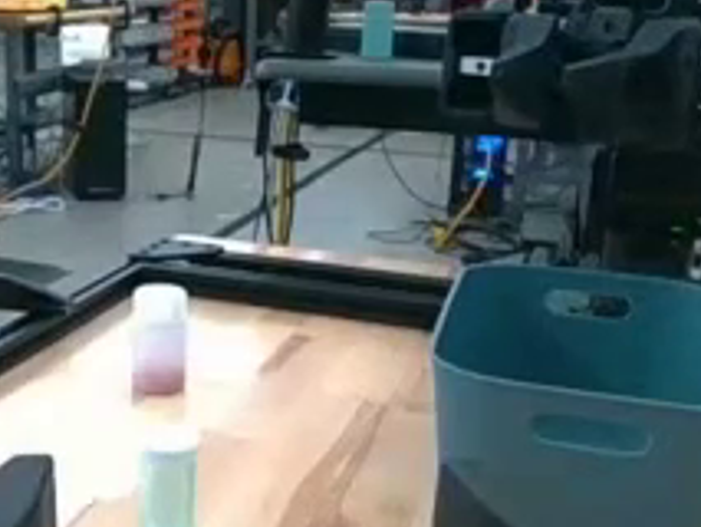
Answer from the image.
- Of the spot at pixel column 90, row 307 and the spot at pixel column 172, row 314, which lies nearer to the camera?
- The spot at pixel column 172, row 314.
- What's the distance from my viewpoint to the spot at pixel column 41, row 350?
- 0.696 m.
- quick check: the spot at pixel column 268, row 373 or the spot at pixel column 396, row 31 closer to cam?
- The spot at pixel column 268, row 373.
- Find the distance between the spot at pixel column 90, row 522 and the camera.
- 0.480 m.
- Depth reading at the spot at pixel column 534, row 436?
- 0.481 m.
